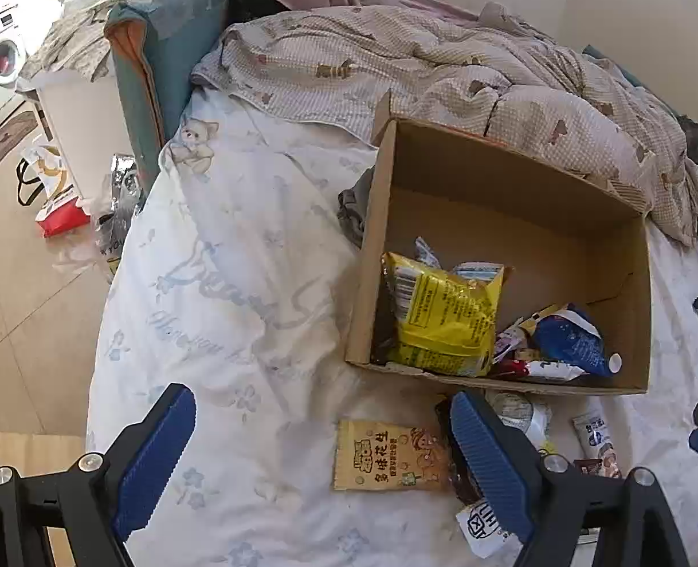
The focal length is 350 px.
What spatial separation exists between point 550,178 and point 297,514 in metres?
0.34

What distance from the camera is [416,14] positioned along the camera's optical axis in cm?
57.5

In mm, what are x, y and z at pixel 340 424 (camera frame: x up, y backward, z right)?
(-110, -261, -5)

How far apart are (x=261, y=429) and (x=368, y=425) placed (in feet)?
0.27

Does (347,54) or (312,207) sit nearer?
(312,207)

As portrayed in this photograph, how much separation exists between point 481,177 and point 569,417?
255 mm

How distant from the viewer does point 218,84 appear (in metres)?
0.53

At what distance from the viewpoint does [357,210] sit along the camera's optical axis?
363mm

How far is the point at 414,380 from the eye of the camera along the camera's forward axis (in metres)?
0.29

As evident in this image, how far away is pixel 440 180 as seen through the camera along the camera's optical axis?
317 mm

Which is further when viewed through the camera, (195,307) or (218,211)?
(218,211)

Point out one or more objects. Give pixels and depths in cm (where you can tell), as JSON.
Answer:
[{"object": "orange peanut packet", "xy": [389, 457], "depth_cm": 24.6}, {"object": "tiled floor", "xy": [5, 299]}, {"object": "blue bag", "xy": [572, 345], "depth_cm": 29.4}, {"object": "teal headboard", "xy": [160, 53], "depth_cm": 35.2}, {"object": "rumpled beige quilt", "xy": [435, 65], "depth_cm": 57.4}, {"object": "open cardboard box", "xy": [630, 328]}]

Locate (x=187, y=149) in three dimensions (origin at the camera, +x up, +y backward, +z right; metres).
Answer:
(0.193, -0.438, -0.225)

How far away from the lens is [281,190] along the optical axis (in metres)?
0.41

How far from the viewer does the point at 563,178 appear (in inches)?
10.44

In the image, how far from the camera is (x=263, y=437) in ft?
0.79

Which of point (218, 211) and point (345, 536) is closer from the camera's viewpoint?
point (345, 536)

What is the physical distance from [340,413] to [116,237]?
71.0 centimetres
